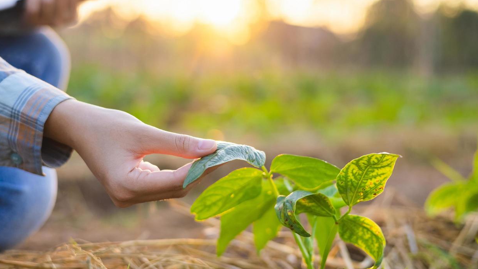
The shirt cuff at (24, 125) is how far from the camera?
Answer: About 443 millimeters.
